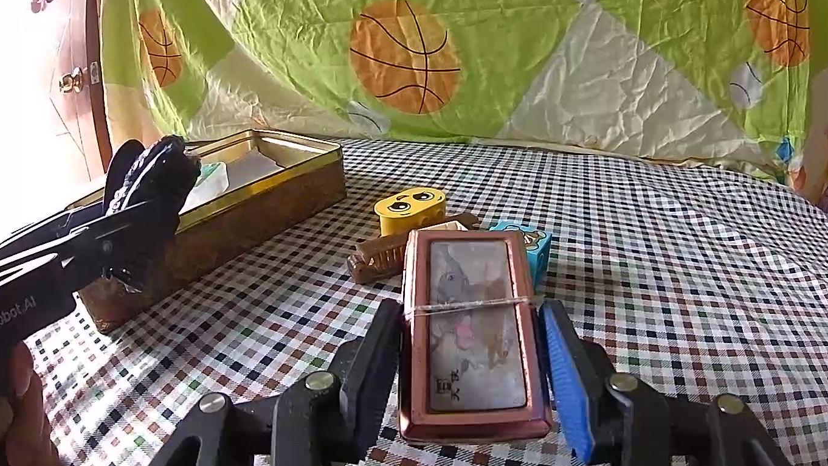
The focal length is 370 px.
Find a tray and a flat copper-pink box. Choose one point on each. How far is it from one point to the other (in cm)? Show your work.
Tray: at (251, 213), depth ≈ 26.3 cm
Flat copper-pink box: at (474, 323), depth ≈ 10.7 cm
Difference in the image plane ≈ 17.8 cm
Depth difference = 26.3 − 10.7 = 15.6 cm
Total distance = √(difference in the image plane² + depth difference²) = √(17.8² + 15.6²) = 23.7 cm
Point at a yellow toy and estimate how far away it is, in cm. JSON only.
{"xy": [409, 210], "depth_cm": 27.0}
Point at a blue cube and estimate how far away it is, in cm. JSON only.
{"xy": [538, 253], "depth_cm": 22.4}
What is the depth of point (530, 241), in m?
0.233
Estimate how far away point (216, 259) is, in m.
0.239
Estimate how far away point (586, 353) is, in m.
0.087
